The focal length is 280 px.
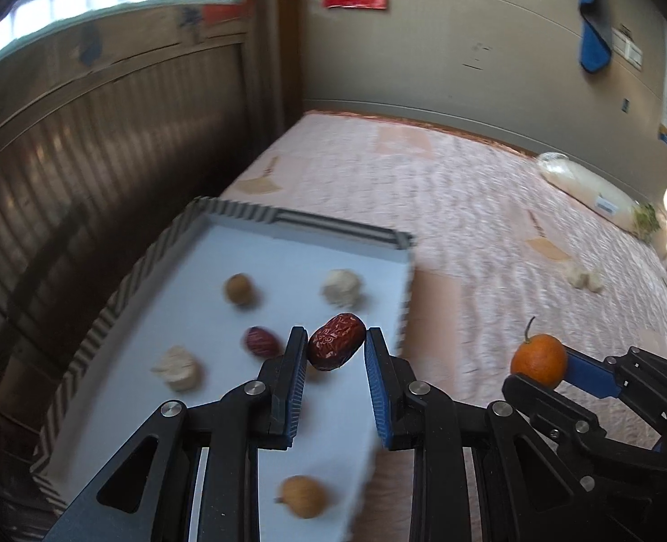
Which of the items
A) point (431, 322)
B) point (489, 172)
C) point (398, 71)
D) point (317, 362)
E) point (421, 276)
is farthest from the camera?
point (398, 71)

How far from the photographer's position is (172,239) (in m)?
0.238

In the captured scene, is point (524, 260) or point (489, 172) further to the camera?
point (489, 172)

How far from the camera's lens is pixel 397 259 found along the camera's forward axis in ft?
0.807

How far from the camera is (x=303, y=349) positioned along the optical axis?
0.339ft

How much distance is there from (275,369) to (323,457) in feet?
0.326

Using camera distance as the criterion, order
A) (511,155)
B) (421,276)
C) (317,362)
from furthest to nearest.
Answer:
(511,155) > (421,276) > (317,362)

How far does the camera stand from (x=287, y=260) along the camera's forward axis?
252 mm

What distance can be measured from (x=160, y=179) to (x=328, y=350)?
1.273 feet

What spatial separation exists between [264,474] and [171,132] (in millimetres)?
445

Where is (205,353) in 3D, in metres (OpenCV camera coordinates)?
(-0.097, 0.063, 0.188)

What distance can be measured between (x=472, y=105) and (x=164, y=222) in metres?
0.786

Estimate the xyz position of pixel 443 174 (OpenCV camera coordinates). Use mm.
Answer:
(164, -144, 374)

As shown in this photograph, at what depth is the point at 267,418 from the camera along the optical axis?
7.1cm

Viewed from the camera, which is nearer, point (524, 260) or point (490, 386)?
point (490, 386)

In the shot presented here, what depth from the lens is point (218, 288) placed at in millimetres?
229

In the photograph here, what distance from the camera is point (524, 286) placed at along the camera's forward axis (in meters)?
0.237

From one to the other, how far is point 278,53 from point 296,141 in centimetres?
32.2

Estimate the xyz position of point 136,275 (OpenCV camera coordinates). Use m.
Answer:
(-0.173, 0.004, 0.200)

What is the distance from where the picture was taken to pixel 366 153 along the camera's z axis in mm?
409

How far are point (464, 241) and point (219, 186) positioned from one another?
46.0cm

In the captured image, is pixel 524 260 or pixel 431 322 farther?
pixel 524 260

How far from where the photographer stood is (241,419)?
0.211ft
